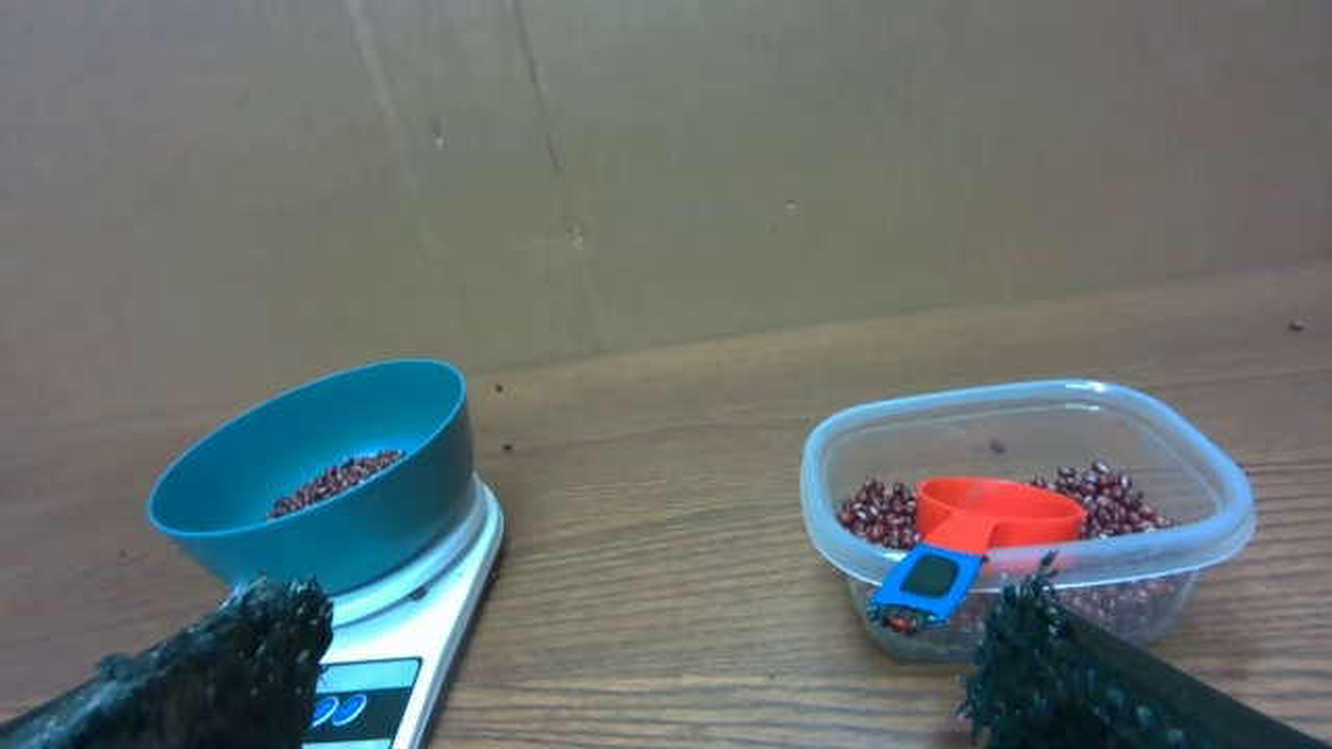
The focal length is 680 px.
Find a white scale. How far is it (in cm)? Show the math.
Location: (404, 616)
Edges: (347, 593), (462, 641)
Span in the image = √((462 - 347)² + (641 - 593)²) = 125 px
Actual span ≈ 6.3 cm
Distance = focal length · actual span / span in the image = 680 · 6.3 / 125 = 34.3 cm
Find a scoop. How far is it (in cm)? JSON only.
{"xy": [983, 512], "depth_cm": 27.9}
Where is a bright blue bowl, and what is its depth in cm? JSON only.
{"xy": [386, 406], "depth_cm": 44.8}
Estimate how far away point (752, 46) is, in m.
0.520
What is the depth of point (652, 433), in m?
0.502
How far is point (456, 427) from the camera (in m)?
0.358
